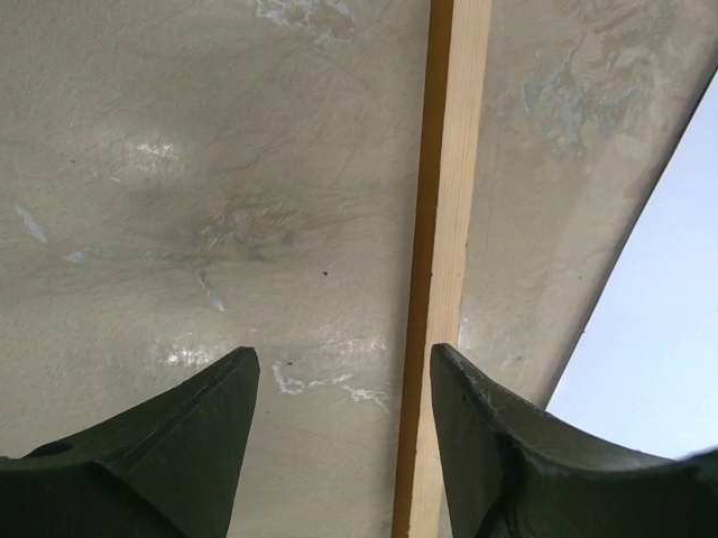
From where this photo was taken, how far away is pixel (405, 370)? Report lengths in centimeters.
22

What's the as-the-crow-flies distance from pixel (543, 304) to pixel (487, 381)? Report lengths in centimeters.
13

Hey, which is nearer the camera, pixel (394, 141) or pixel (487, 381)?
pixel (487, 381)

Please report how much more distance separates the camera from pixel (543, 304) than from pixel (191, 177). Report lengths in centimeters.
6

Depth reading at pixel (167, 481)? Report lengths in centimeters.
8

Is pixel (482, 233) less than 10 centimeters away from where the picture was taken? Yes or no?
No

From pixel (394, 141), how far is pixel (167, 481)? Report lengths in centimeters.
15

